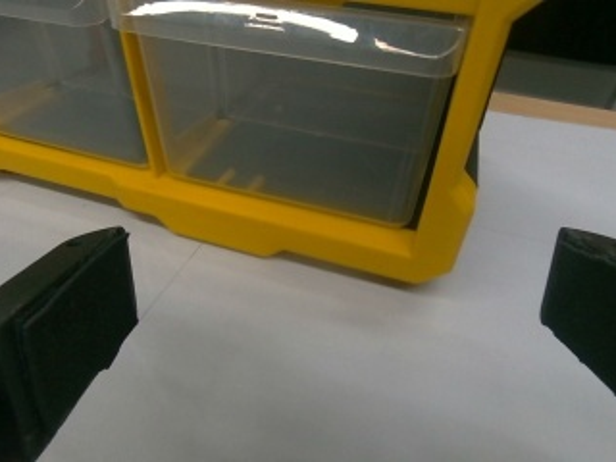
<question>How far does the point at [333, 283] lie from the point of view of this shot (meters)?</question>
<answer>0.182</answer>
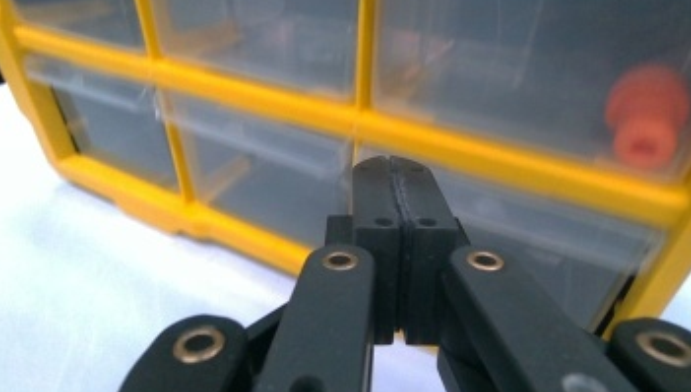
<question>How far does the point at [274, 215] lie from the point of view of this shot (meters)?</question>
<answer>0.246</answer>
